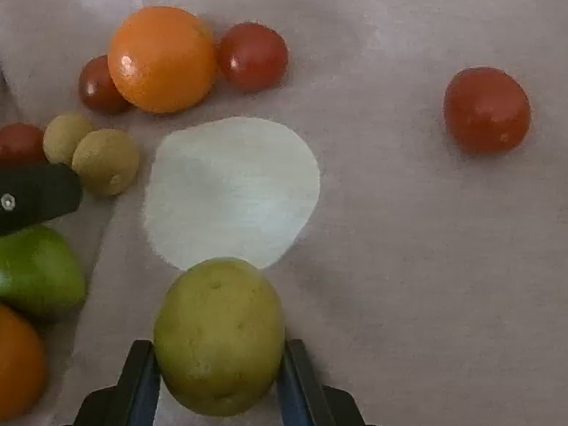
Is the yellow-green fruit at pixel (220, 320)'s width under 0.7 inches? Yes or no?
no
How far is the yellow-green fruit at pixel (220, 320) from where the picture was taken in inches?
Around 4.1 inches.
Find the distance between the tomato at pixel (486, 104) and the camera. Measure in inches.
It's about 4.7 inches away.
